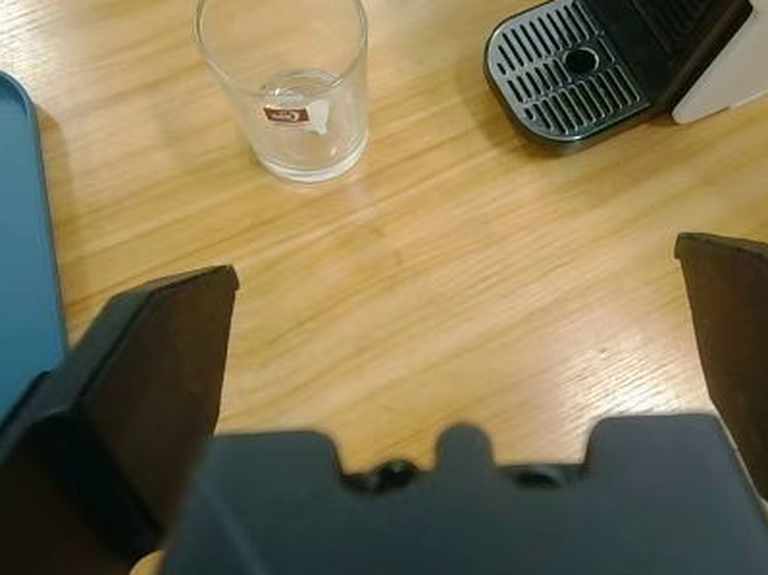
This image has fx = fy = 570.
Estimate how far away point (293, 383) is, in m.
0.288
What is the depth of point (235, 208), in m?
0.306
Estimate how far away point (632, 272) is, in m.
0.323
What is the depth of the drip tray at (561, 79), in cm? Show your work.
Physical size ≈ 8.4 cm
Edges: (520, 14), (598, 135)
Size in the image = √((598 - 520)² + (135 - 14)²) = 144 px
Distance = focal length × physical size / size in the image = 570 × 8.4 / 144 = 33.2 cm
